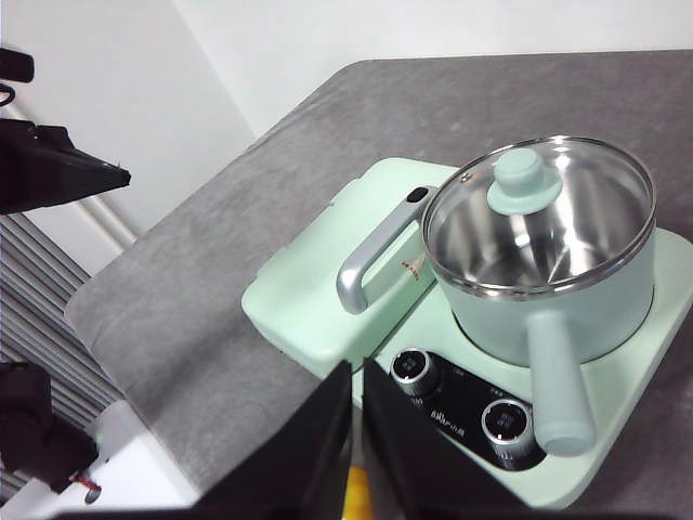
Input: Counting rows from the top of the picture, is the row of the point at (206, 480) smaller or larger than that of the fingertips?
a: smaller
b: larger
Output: b
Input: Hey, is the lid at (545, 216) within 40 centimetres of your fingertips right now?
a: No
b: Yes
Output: b
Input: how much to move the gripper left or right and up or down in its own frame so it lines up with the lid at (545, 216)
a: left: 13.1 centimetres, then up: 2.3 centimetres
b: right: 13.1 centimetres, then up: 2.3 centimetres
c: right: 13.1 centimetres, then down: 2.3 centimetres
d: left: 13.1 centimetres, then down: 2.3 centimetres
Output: c
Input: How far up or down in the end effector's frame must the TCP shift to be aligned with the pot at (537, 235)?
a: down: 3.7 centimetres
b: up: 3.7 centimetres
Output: a
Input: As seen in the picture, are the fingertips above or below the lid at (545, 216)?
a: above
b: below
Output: b
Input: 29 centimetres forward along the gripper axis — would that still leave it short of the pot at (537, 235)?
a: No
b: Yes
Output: a
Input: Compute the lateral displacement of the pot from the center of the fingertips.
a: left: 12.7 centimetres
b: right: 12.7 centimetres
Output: b
